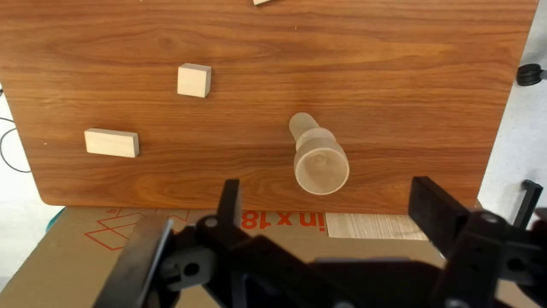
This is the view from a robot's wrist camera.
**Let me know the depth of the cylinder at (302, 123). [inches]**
13.8 in

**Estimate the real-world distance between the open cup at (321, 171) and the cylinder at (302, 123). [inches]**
3.2 in

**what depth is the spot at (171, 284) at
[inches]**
4.3 in

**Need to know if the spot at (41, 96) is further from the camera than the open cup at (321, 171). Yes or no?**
yes

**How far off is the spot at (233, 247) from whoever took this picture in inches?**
3.8 in

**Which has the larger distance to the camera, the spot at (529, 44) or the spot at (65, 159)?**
the spot at (529, 44)

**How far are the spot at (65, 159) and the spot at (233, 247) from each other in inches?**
16.6 in

